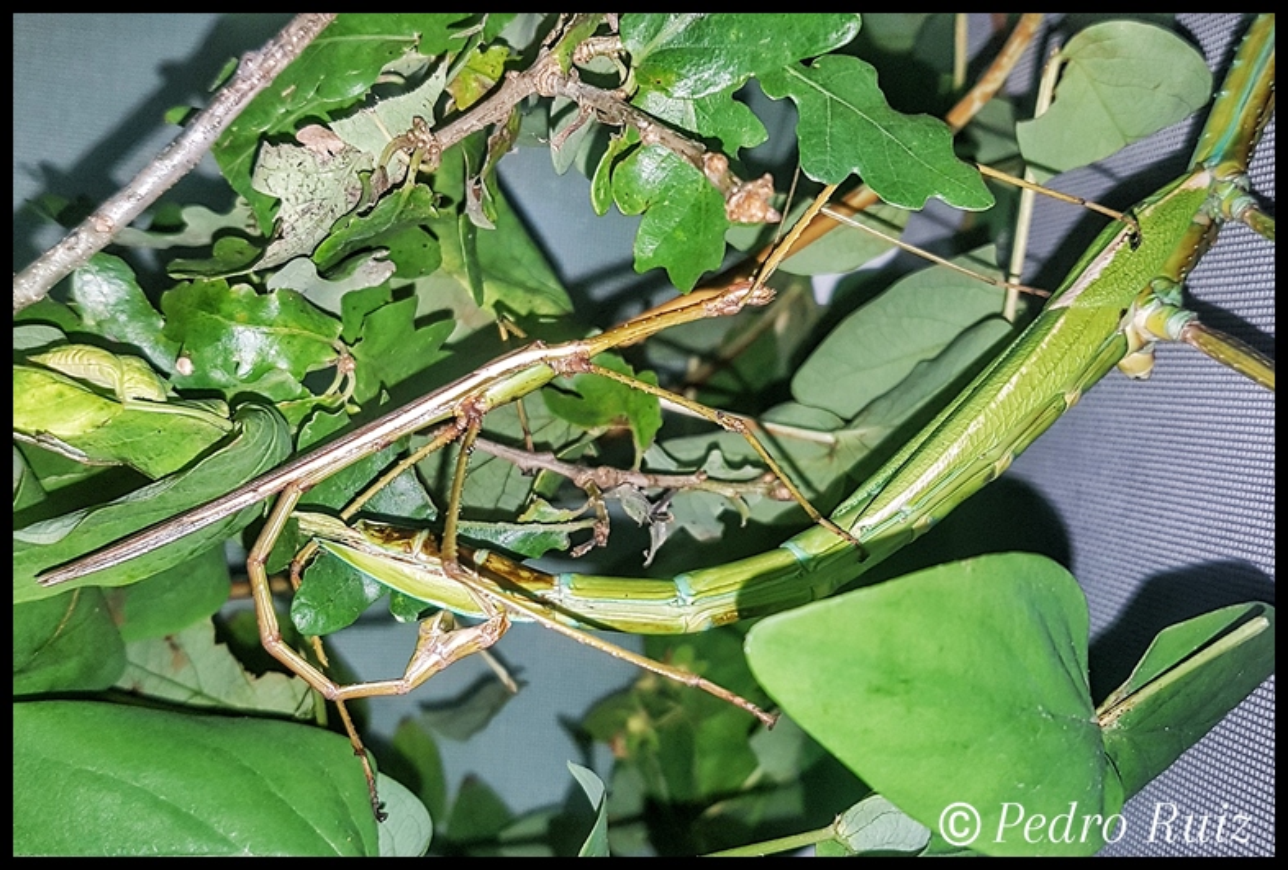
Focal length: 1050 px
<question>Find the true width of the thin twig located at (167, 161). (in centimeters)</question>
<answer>I'd say 0.4 cm.</answer>
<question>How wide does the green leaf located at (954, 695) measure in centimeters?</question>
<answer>4.4 cm wide.</answer>
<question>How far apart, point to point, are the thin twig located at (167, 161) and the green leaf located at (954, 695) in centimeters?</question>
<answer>About 12.9 cm apart.</answer>
